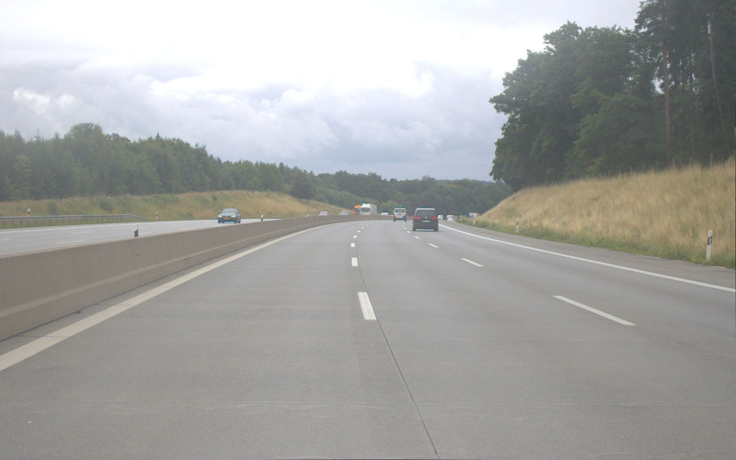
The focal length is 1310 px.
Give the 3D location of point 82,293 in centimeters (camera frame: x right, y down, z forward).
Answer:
(-400, 96, 1856)

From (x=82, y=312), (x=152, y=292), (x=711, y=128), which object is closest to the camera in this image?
(x=82, y=312)

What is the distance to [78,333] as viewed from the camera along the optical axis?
15.6 meters

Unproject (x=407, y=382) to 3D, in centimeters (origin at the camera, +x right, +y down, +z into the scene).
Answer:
(37, 138, 1165)

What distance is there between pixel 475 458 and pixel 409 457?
40 cm

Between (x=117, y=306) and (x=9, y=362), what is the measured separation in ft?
22.8

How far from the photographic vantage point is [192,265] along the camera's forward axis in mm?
31367

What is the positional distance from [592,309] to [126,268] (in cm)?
808

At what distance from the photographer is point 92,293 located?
19308mm

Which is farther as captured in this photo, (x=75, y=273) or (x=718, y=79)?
(x=718, y=79)

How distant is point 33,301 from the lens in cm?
1600

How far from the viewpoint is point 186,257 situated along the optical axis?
1220 inches

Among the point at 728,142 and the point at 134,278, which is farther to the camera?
the point at 728,142

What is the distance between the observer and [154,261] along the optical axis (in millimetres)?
25941

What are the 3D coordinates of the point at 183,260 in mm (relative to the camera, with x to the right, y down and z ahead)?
(-4185, 811, 30189)

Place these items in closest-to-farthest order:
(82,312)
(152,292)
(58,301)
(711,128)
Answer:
(58,301) → (82,312) → (152,292) → (711,128)

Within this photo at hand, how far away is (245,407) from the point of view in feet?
32.8

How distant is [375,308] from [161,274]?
7.93 m

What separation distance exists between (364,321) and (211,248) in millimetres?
18969

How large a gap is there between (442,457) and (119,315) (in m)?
10.6

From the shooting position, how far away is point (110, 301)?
2063 centimetres

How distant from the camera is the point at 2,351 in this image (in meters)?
13.5

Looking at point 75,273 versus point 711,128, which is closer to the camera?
point 75,273
